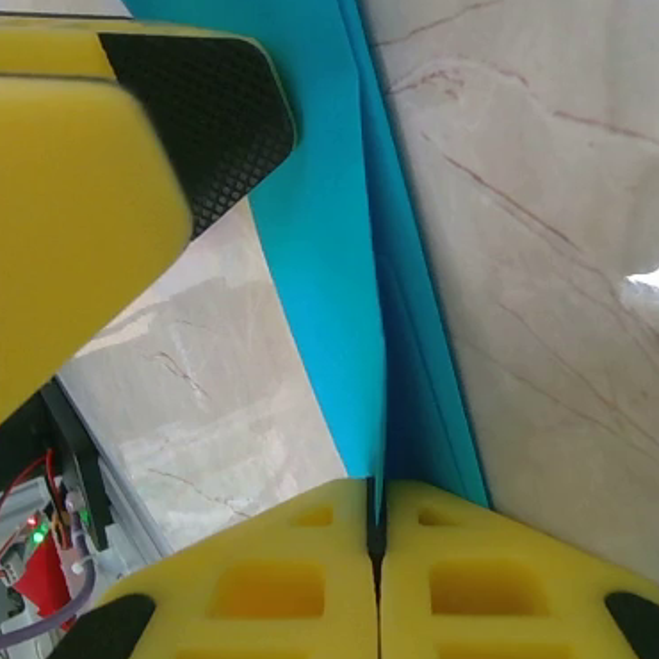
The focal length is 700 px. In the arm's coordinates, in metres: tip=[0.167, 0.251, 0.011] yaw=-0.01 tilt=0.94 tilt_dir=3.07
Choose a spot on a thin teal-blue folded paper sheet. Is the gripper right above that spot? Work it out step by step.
Thin teal-blue folded paper sheet: at (325, 91)
Where the gripper would land: (415, 497)
Offset right in the image ~ -0.013 m
Offset up in the image ~ 0.054 m
Image right, in the arm's axes = (cos(yaw), sin(yaw)) = (cos(-0.01), sin(-0.01)) = (1.000, -0.010)
Image up, in the arm's axes = (-sin(yaw), cos(yaw)) = (0.010, 1.000)
Move = offset right * image right + offset up * image up = -0.013 * (1.000, -0.010) + 0.054 * (0.010, 1.000) = (-0.012, 0.054) m
Goal = tip + move = (0.167, 0.251) + (-0.012, 0.054) = (0.155, 0.305) m
Distance to move = sqrt((-0.012)**2 + 0.054**2) = 0.055 m
Lined up (within 0.02 m)? 0.055 >= 0.02, so no
